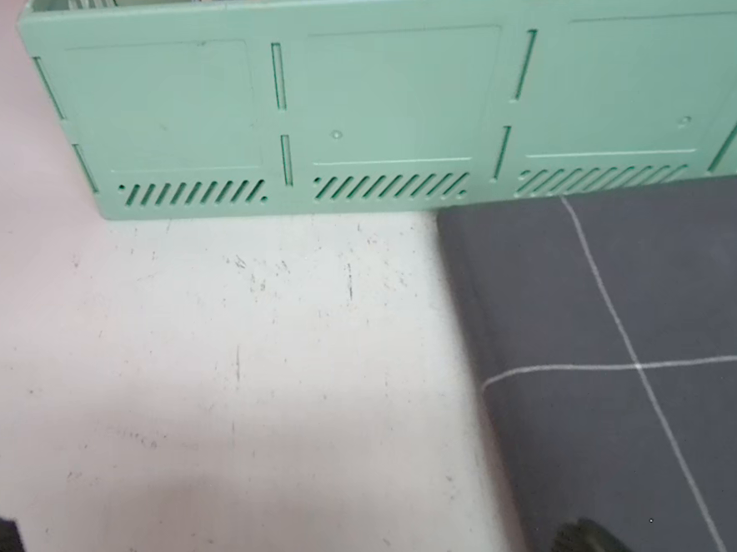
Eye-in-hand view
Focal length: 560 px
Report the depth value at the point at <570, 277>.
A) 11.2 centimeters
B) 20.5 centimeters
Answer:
B
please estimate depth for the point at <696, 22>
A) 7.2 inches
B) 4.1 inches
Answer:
A
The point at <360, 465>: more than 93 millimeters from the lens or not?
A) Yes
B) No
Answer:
A
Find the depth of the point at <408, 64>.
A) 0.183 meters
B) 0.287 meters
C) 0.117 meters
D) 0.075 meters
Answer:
A
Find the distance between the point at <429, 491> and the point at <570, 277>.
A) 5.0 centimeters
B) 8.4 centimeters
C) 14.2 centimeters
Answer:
B
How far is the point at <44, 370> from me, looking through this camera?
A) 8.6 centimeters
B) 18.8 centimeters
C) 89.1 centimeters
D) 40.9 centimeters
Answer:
B
